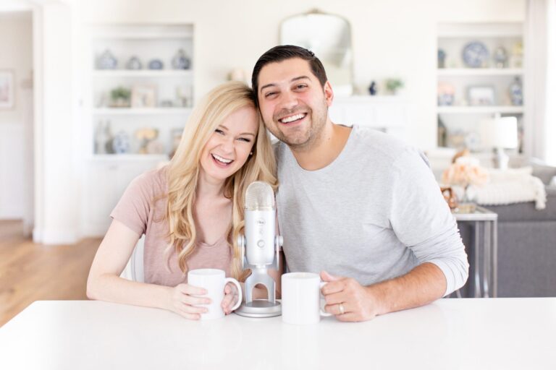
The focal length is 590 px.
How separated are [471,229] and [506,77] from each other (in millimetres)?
4444

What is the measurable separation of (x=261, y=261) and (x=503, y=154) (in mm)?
5453

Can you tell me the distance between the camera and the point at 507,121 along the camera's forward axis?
6.03 m

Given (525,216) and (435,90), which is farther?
(435,90)

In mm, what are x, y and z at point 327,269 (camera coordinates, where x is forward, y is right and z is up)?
(1665, 139, -239)

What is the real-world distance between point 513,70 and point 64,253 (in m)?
5.44

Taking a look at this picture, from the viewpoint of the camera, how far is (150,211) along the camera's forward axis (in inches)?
64.4

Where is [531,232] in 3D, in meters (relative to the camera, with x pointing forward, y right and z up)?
(3.51, 1.50, -0.28)

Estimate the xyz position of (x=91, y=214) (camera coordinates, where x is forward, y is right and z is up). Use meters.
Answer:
(6.93, -2.18, -0.34)

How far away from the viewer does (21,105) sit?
8.41 meters

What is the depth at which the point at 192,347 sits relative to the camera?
1070mm

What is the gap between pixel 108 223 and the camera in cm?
690

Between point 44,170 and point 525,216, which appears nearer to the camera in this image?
point 525,216

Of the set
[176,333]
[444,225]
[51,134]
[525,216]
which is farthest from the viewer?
[51,134]

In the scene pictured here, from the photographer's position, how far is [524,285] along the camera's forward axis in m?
3.58

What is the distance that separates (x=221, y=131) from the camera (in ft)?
5.32

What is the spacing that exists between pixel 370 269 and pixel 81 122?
225 inches

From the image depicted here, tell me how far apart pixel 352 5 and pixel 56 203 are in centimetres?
400

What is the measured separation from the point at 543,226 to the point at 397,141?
2.25m

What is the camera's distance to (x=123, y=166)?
691 centimetres

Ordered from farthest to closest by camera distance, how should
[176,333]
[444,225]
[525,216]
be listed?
1. [525,216]
2. [444,225]
3. [176,333]

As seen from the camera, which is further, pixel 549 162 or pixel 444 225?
pixel 549 162

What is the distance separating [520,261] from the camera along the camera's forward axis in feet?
11.6
